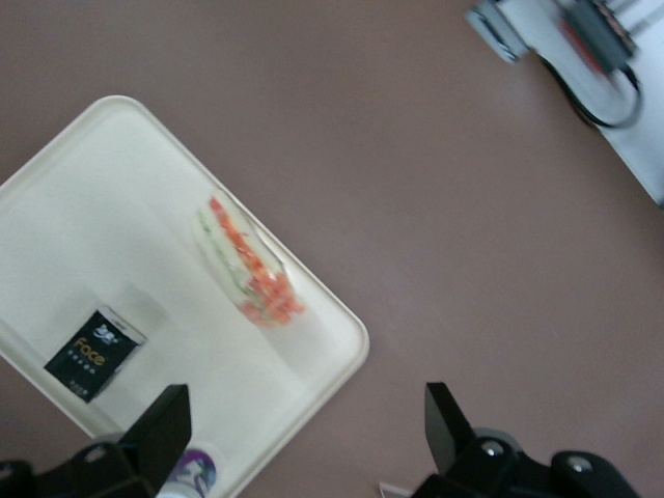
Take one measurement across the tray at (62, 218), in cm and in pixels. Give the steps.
True span ≈ 39.0 cm
Edge pixels: (14, 174), (288, 442)
Apparent span = sqrt((288 - 14)^2 + (442 - 174)^2) = 383 px
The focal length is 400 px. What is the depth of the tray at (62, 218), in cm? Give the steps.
Distance = focal length * true span / apparent span = 400 * 39.0 / 383 = 40.7 cm
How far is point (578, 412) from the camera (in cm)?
45.9
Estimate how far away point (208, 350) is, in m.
0.41
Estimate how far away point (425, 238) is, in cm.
44.6
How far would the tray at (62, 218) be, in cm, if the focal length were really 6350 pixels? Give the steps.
Distance = focal length * true span / apparent span = 6350 * 39.0 / 383 = 646.6 cm
